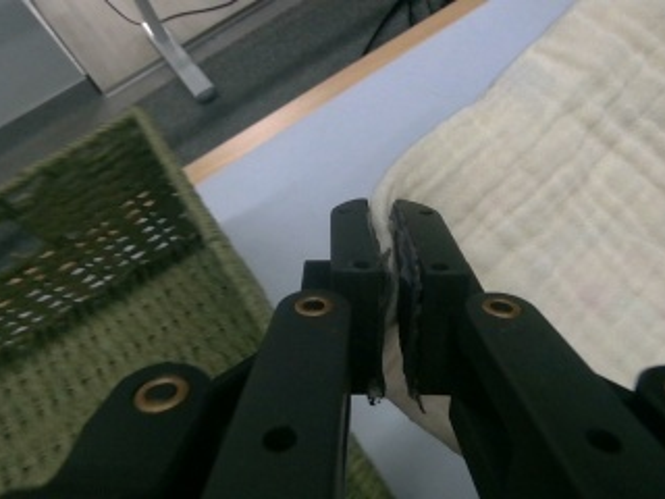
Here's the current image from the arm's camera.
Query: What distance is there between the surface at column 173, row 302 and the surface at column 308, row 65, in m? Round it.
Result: 1.23 meters.
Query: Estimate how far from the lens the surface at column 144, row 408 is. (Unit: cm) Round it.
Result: 6 centimeters.
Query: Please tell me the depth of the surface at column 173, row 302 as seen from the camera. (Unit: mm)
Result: 310 millimeters.
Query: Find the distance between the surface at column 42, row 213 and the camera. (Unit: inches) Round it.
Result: 10 inches.
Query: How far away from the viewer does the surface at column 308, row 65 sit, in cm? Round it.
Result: 138 centimeters.
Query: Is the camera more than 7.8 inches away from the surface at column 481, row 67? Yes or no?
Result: Yes.
